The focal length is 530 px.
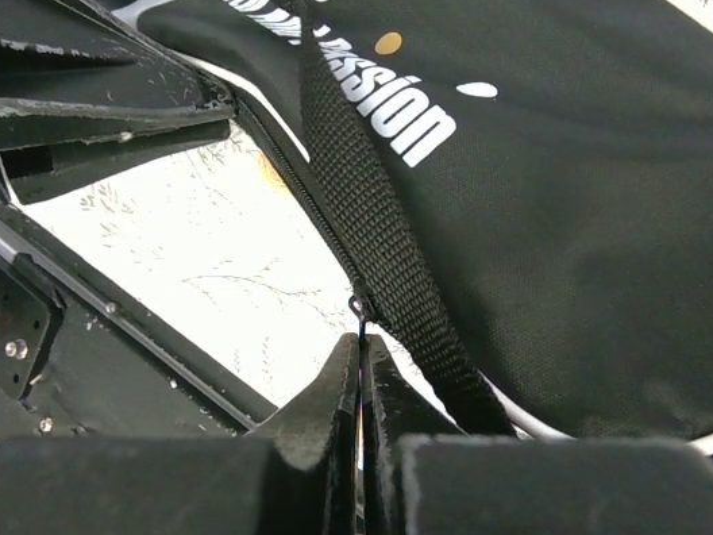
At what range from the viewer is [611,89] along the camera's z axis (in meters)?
0.197

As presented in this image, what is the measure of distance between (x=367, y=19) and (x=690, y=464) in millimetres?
247

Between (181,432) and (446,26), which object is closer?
(446,26)

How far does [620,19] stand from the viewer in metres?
0.202

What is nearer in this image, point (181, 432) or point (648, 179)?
point (648, 179)

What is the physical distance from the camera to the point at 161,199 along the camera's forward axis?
317mm

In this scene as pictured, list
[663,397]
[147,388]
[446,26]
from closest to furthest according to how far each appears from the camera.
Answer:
[663,397] < [446,26] < [147,388]

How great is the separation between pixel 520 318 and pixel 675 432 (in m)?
0.062

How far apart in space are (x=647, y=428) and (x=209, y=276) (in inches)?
8.69

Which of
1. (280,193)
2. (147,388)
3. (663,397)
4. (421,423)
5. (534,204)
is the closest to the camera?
(421,423)

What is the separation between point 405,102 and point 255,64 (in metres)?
0.066

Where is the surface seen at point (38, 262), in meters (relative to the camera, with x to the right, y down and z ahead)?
(-0.222, -0.003, 0.370)

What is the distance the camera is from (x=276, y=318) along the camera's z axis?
27.1cm

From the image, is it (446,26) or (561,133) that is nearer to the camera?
(561,133)

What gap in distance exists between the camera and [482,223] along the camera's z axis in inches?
7.80

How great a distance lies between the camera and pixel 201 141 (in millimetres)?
205

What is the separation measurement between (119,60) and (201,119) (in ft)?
0.103

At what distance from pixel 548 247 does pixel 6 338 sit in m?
0.356

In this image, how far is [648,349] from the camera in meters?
0.175

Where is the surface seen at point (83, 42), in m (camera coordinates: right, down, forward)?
(-0.088, -0.073, 0.173)

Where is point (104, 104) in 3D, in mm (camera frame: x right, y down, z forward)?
(-79, -51, 168)

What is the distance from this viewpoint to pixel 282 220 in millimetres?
275

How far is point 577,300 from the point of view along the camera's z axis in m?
0.184
